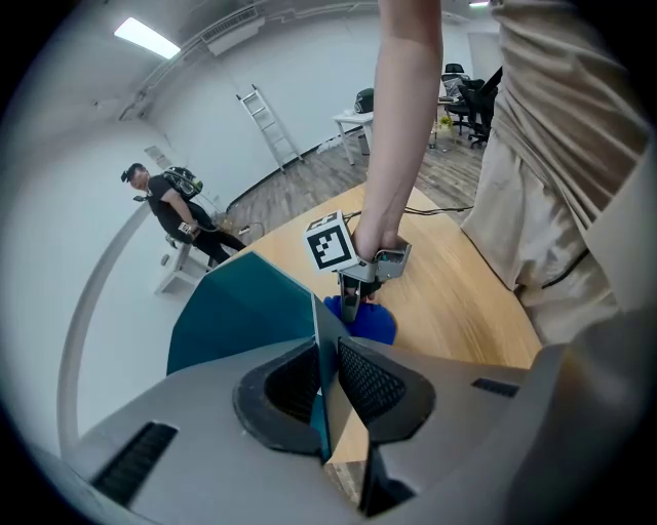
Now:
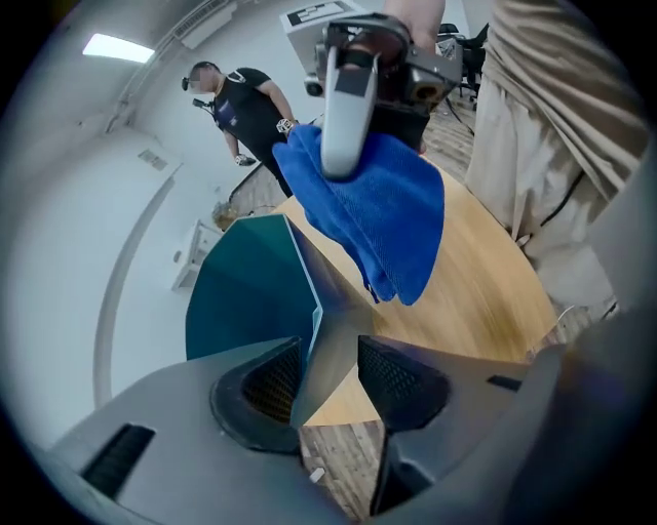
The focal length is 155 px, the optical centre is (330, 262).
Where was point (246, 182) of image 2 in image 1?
[246, 195]
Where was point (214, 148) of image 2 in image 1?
[219, 157]
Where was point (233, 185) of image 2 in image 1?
[233, 197]
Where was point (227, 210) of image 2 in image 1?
[223, 221]
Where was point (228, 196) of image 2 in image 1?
[226, 207]
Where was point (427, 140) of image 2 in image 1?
[425, 176]
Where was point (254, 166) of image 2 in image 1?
[256, 182]
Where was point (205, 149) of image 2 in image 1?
[211, 156]
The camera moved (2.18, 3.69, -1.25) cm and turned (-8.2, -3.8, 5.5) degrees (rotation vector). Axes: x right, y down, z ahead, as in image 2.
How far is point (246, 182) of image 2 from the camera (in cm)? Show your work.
Same point in image 1: (246, 195)
Lens distortion: too large to triangulate
Estimated depth ≈ 329.2 cm
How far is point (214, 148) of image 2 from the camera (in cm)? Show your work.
Same point in image 1: (219, 157)
Lens distortion: too large to triangulate
Estimated depth ≈ 242.8 cm
